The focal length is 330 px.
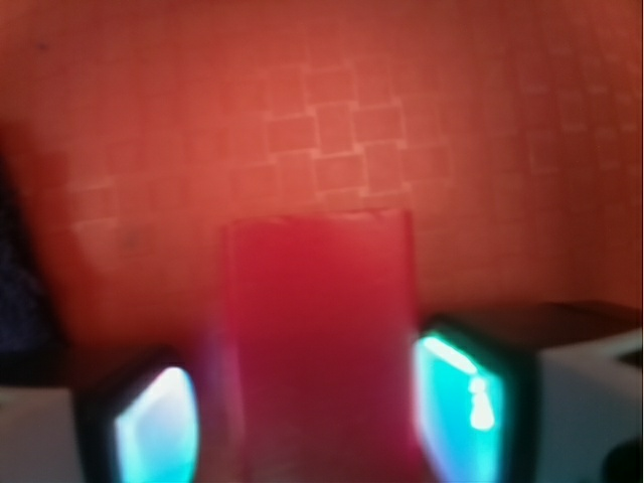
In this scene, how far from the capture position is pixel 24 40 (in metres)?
0.06

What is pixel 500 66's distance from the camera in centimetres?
6.3

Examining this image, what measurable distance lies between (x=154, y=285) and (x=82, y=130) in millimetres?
33

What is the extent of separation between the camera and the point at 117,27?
0.06m

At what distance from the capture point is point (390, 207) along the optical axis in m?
0.06

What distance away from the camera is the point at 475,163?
0.06m

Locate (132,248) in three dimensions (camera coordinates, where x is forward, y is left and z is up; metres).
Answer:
(0.062, 0.033, 0.000)

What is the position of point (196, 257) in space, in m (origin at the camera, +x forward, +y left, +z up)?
(0.063, 0.021, -0.002)

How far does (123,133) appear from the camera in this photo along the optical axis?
0.06 meters

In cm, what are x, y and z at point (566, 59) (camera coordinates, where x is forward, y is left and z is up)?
(6.4, -5.5, 4.0)

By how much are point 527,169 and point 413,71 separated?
0.03 meters

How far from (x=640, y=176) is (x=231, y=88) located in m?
0.09

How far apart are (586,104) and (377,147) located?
0.154 feet

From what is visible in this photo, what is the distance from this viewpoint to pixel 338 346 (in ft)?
0.18

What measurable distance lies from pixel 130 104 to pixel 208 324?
1.76 inches

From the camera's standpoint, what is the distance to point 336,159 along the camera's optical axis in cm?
6.3

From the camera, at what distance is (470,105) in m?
0.06

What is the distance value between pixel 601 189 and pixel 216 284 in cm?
8.1
